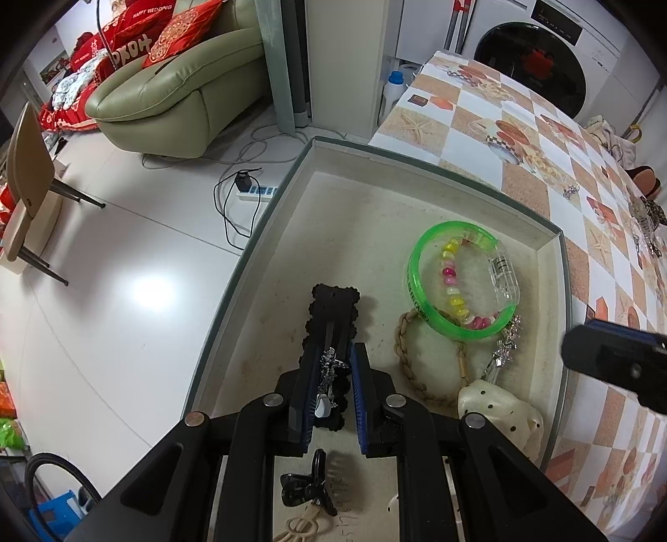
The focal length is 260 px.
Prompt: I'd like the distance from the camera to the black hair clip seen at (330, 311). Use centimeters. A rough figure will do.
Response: The black hair clip seen at (330, 311) sits 14 cm from the camera.

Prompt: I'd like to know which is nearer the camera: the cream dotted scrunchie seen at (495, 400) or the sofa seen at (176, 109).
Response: Looking at the cream dotted scrunchie seen at (495, 400) and the sofa seen at (176, 109), the camera sits closer to the cream dotted scrunchie.

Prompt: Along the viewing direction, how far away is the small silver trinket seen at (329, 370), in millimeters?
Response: Relative to the camera, the small silver trinket seen at (329, 370) sits at a depth of 129 mm.

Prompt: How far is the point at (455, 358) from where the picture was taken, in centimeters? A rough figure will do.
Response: In this image, the depth of the point at (455, 358) is roughly 14 cm.

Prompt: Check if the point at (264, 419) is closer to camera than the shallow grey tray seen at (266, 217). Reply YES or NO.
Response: YES.

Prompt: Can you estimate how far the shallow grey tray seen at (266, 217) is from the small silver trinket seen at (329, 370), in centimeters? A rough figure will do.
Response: As the crow flies, the small silver trinket seen at (329, 370) to the shallow grey tray seen at (266, 217) is 9 cm.

